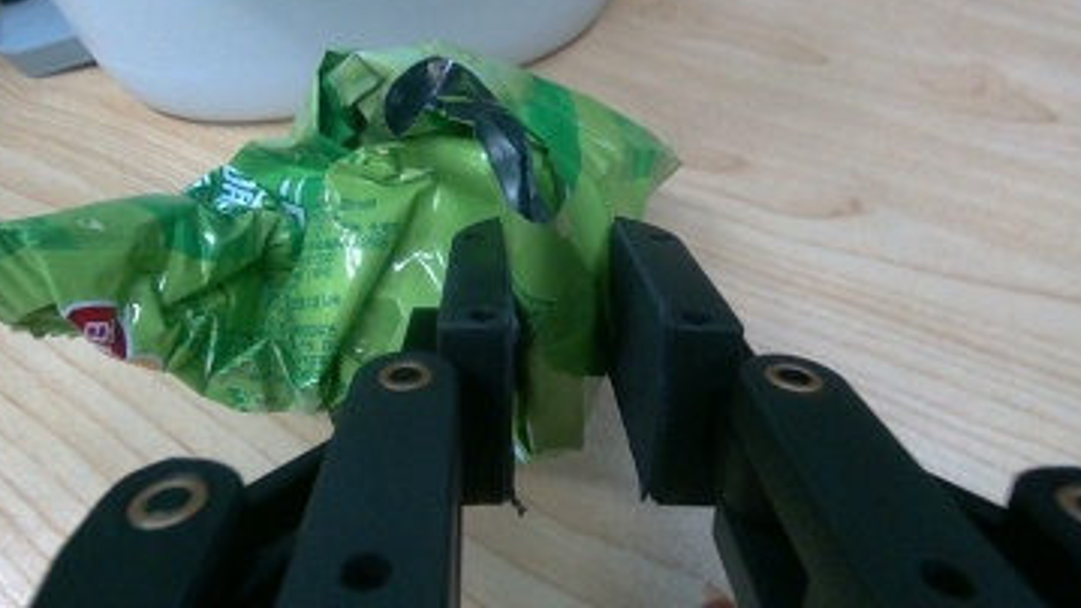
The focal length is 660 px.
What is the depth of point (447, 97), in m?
0.102
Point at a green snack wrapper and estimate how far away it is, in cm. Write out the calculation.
Location: (245, 284)
Edges: (235, 407), (358, 52)
Size in the image = √((358 − 235)² + (407 − 52)²) = 376 px
Physical size ≈ 6.2 cm
Depth = focal length × physical size ÷ size in the image = 660 × 6.2 ÷ 376 = 10.9 cm
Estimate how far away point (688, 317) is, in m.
0.076
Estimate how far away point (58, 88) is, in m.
0.214
